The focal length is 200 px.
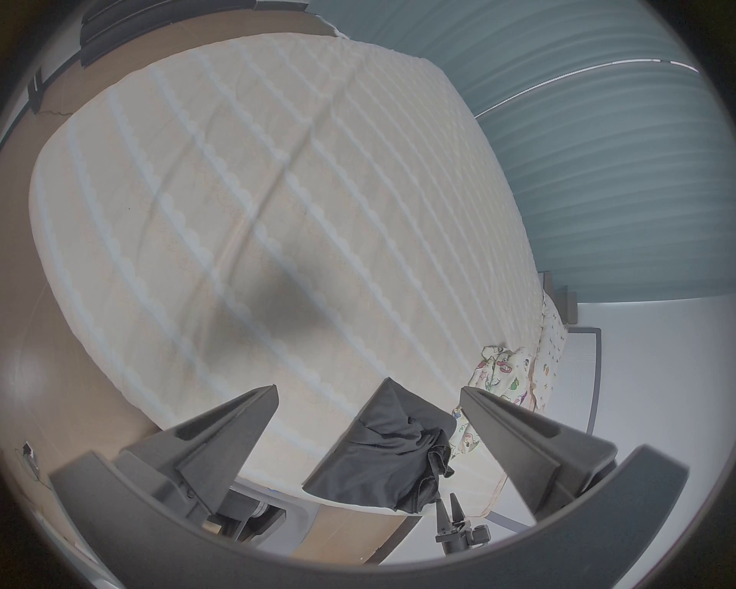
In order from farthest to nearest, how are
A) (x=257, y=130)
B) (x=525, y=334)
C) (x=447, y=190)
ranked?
(x=525, y=334), (x=447, y=190), (x=257, y=130)

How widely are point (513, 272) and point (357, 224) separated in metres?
0.75

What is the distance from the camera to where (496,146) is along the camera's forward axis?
3.109ft

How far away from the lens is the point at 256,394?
7.8 cm

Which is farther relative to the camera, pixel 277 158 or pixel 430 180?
pixel 430 180

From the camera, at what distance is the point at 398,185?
0.34 meters

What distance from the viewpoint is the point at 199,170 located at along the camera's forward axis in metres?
0.17

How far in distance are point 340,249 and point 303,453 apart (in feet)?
0.94

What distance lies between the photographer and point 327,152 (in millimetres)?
263

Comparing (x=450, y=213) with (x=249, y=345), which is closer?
(x=249, y=345)

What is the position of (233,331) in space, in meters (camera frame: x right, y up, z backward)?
(-0.145, -0.041, -0.190)

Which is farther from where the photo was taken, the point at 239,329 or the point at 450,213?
the point at 450,213

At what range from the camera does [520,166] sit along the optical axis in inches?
37.03

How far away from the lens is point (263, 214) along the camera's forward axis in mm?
213

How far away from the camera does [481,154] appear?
0.65 meters

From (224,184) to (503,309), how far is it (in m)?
0.80

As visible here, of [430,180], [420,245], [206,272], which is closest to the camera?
[206,272]

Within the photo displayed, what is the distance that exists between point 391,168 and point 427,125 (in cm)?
27.7

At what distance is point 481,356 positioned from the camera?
0.50 m

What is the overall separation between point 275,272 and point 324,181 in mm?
148

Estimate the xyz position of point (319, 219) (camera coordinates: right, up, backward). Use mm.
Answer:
(-63, 101, -254)

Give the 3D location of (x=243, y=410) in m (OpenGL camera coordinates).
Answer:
(-0.048, -0.045, -0.063)

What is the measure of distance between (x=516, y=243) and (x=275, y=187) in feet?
3.27
